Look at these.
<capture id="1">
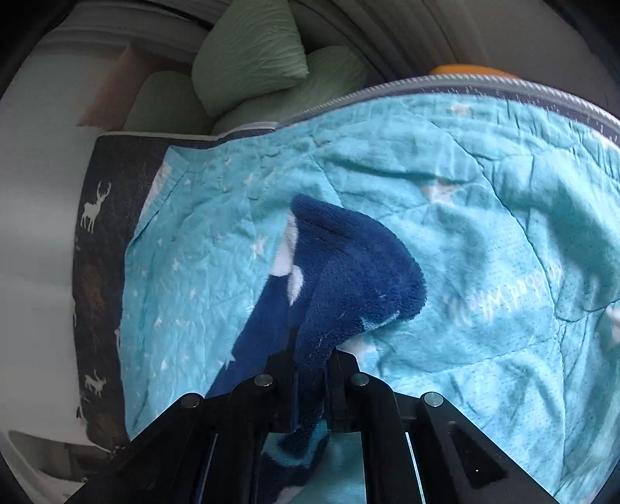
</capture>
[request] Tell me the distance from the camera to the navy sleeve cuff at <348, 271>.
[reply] 120 mm
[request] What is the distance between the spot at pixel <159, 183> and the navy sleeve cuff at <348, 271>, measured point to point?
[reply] 720 mm
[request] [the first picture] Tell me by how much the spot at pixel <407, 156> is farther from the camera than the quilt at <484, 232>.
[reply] 36 mm
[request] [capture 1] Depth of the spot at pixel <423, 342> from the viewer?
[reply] 101 mm
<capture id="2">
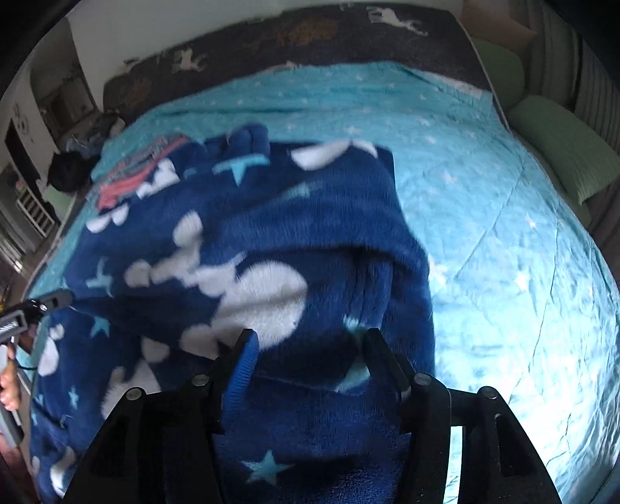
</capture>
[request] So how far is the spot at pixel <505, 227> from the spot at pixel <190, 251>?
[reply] 309 mm
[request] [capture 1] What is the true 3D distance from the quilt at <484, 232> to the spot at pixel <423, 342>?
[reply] 61 mm
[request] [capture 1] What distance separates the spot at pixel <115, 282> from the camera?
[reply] 690 mm
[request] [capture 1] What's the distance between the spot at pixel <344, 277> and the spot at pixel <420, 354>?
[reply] 54 mm
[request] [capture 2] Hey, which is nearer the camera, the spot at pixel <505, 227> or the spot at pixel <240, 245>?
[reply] the spot at pixel <240, 245>
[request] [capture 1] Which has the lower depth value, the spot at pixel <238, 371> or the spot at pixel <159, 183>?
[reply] the spot at pixel <238, 371>
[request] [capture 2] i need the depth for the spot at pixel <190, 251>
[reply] 149 mm
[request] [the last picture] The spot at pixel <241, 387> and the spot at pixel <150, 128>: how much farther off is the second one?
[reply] 620 mm
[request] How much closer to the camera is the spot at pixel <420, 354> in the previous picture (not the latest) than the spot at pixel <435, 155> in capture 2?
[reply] 178 mm
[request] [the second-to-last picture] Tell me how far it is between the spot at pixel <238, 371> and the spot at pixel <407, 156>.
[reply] 193 mm
